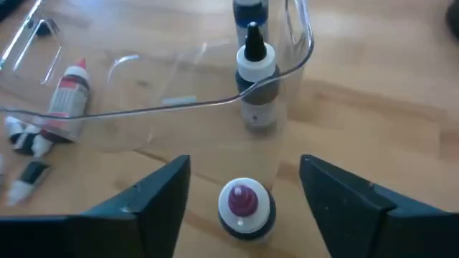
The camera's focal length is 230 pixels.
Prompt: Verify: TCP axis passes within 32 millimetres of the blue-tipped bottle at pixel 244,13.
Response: No

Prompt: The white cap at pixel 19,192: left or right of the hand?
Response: left

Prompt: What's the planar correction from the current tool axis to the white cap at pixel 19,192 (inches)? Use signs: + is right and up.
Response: [-9.4, -3.9]

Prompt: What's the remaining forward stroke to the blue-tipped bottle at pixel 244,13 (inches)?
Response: 5.8

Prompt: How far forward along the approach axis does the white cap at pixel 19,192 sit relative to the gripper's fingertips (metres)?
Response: 0.116

